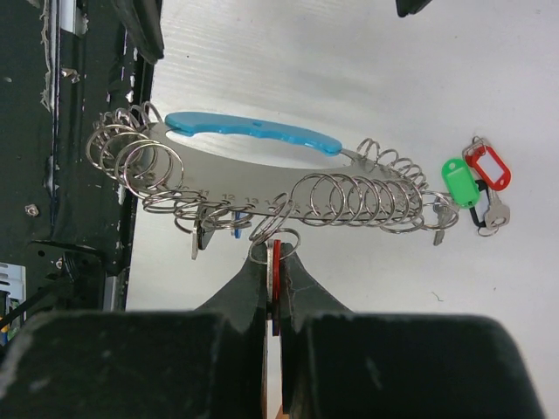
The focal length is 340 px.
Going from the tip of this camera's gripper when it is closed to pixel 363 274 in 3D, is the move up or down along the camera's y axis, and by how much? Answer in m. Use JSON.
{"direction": "down", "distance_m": 0.046}

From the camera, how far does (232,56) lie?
0.268m

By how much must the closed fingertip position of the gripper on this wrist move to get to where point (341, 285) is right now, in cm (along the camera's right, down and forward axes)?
(6.4, 5.7, 19.0)

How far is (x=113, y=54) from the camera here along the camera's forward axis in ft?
0.870

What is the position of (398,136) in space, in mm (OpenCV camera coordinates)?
(102, -63, 291)

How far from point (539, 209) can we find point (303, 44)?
0.264m

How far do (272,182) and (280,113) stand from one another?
6.22 inches

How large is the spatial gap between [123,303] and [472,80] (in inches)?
15.02

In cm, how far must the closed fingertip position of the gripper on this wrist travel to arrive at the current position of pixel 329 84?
17.9

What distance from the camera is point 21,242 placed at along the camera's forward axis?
0.313 m

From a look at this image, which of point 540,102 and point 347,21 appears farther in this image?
point 540,102

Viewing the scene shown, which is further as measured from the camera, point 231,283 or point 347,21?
point 347,21

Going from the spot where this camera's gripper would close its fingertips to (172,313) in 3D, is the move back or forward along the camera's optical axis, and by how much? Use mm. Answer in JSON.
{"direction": "back", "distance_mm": 114}

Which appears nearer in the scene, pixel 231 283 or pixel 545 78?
pixel 231 283

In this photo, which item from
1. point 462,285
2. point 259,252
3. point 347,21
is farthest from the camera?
point 462,285

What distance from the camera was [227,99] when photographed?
279mm

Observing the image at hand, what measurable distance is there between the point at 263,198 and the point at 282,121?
0.548 ft

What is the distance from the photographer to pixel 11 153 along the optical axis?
286 mm

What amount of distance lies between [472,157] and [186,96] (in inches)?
9.75

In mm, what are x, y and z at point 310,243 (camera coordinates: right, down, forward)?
(30, 31, 324)

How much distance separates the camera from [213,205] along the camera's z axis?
130 mm

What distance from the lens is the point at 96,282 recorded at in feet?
1.080

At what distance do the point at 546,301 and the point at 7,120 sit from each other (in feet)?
1.748

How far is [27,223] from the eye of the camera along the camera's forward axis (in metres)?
0.307

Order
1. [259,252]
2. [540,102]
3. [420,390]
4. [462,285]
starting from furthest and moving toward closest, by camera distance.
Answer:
[462,285], [540,102], [259,252], [420,390]

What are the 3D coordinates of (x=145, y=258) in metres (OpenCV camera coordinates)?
(-0.129, 0.047, 0.328)

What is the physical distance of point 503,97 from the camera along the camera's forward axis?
0.281 metres
